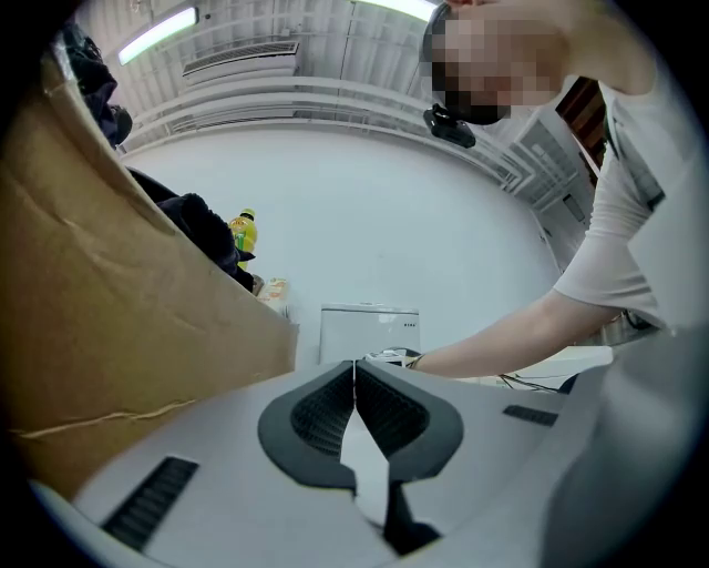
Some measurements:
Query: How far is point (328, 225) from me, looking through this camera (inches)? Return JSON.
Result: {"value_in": 36.5}
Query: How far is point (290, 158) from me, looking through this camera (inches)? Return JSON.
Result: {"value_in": 44.5}
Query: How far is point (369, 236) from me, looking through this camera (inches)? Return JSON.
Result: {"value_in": 37.4}
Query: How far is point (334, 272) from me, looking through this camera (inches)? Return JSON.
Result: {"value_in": 32.4}
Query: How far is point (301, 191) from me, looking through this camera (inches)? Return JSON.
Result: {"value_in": 39.3}
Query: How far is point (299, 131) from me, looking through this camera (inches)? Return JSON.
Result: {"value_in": 52.4}
